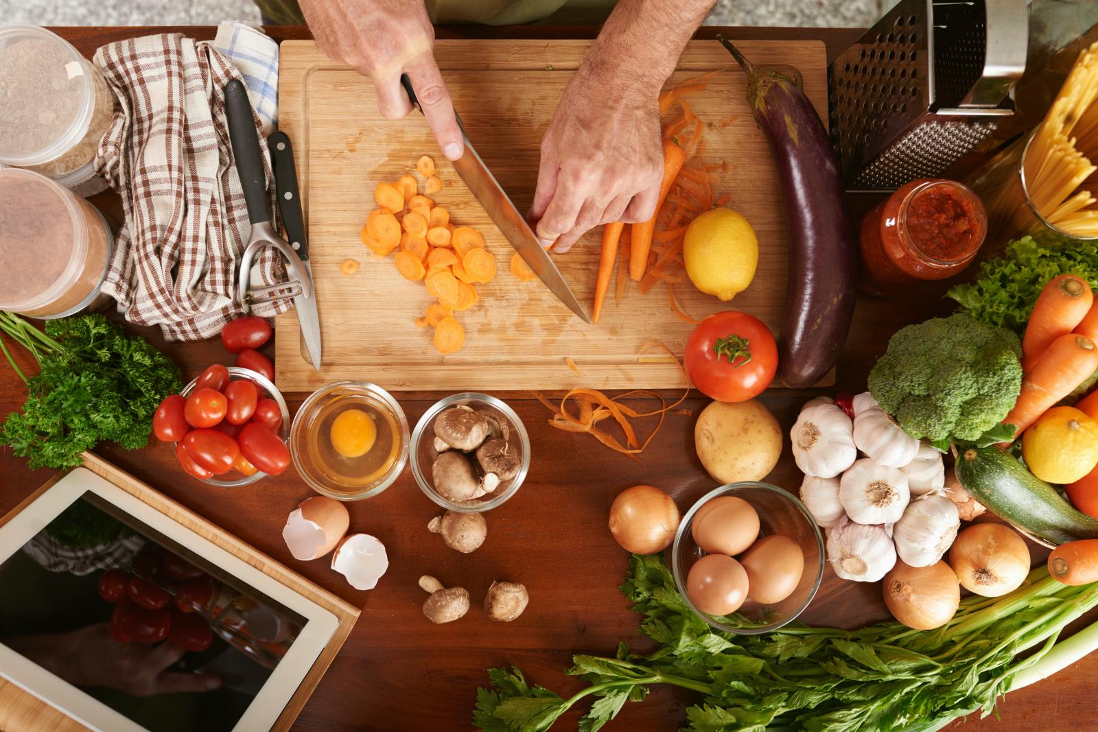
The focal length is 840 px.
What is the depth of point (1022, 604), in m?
0.675
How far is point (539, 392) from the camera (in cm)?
71.1
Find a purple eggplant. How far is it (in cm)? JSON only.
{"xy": [806, 226], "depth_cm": 66.8}
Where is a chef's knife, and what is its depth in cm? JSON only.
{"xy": [506, 216], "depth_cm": 67.7}
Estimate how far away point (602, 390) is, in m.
0.709
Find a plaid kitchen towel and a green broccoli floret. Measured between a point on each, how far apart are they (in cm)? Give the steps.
Plaid kitchen towel: at (178, 189), depth ≈ 67.1 cm
Green broccoli floret: at (949, 378), depth ≈ 59.1 cm
Offset across the image ≈ 59.4 cm
Depth offset = 67.1 - 59.1 = 8.0 cm
Total distance = √(offset across the image² + depth offset²) = √(59.4² + 8.0²) = 59.9 cm
